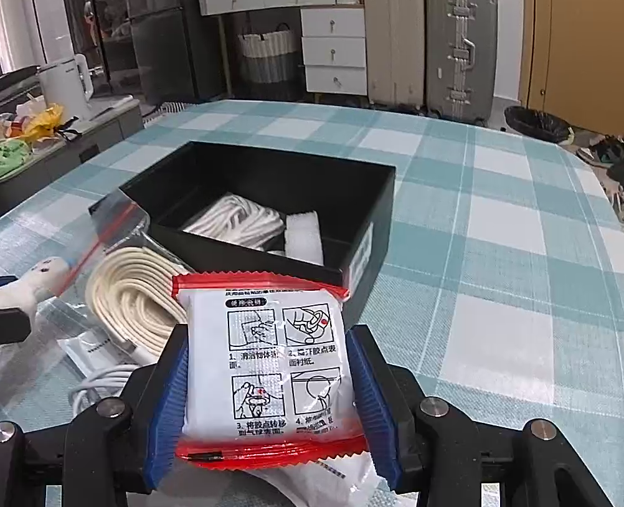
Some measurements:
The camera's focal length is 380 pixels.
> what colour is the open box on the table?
The open box is black.
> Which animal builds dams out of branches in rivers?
The beaver
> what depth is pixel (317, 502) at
approx. 5.6 inches
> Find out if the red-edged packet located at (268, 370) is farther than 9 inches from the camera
no
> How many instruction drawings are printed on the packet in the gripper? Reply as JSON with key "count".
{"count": 4}
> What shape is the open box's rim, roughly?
Rectangular
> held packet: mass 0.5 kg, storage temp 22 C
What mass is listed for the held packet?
The held packet's listed mass is 0.5 kg.
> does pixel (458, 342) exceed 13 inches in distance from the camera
no
